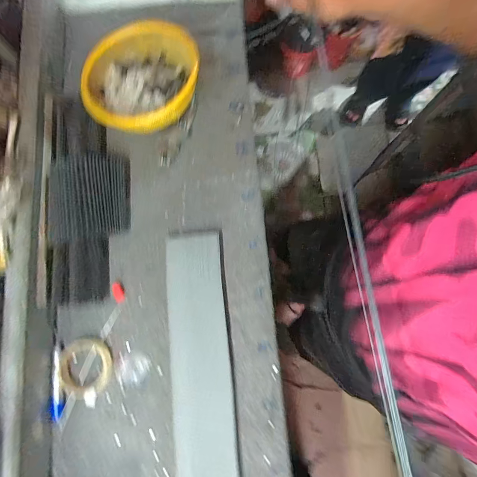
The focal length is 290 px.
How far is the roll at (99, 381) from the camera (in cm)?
51.8
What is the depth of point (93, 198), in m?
0.549
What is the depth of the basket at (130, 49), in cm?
59.4
